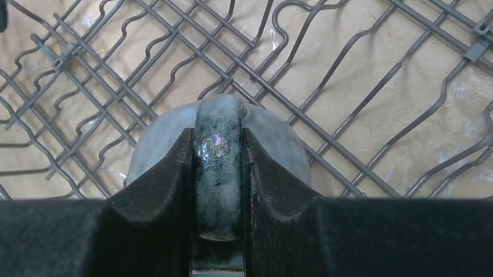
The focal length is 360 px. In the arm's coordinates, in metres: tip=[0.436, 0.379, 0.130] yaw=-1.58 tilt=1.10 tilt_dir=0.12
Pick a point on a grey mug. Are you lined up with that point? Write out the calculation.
Grey mug: at (287, 146)
Going straight down, the gripper lands at: (217, 134)
Gap right in the image ≈ 0.026 m
Gap up in the image ≈ -0.005 m
Image right, in the arm's axes = (cos(yaw), sin(yaw)) = (cos(-1.58), sin(-1.58)) = (-0.009, -1.000)
Image up, in the arm's axes = (-sin(yaw), cos(yaw)) = (1.000, -0.009)
Move = gap right × image right + gap up × image up = 0.026 × (-0.009, -1.000) + (-0.005) × (1.000, -0.009) = (-0.005, -0.026) m
Goal = tip + move = (0.436, 0.379) + (-0.005, -0.026) = (0.431, 0.353) m
Distance to move = √((-0.005)² + (-0.026)²) = 0.026 m
Lined up (within 0.02 m)? 0.026 ≥ 0.02, so no
